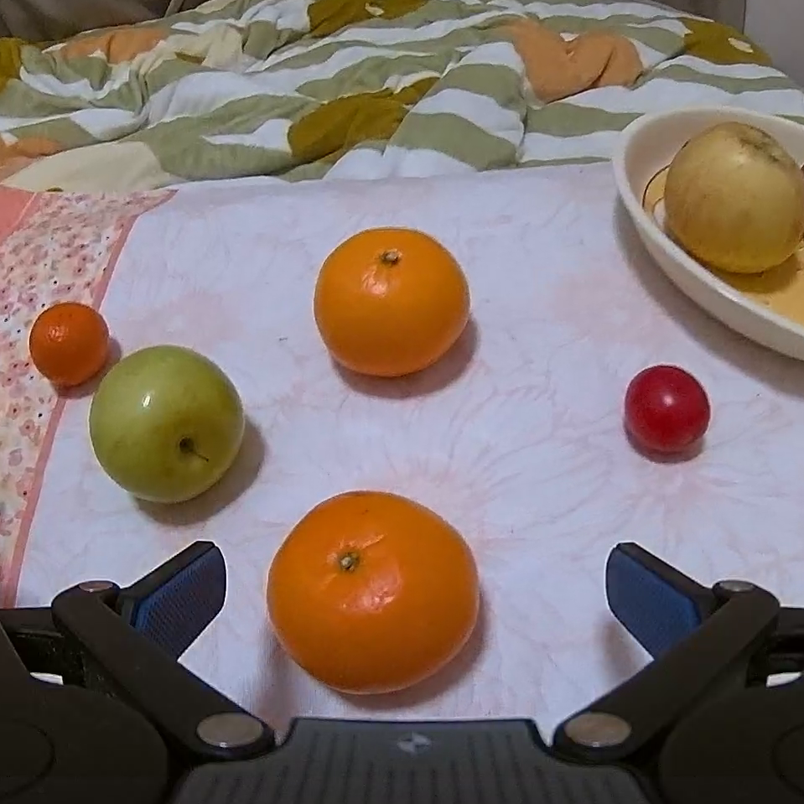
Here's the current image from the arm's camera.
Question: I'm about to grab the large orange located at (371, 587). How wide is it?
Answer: 55 mm

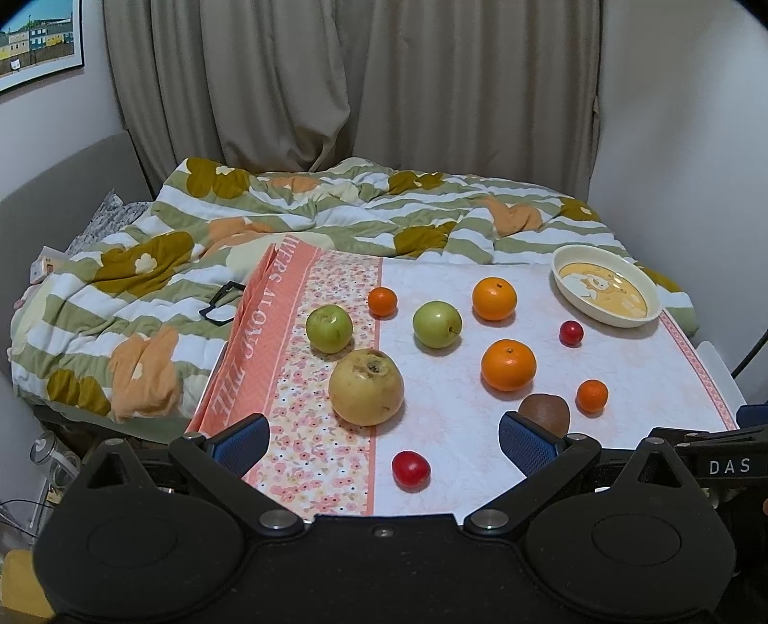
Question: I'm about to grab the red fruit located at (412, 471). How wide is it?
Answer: 32 mm

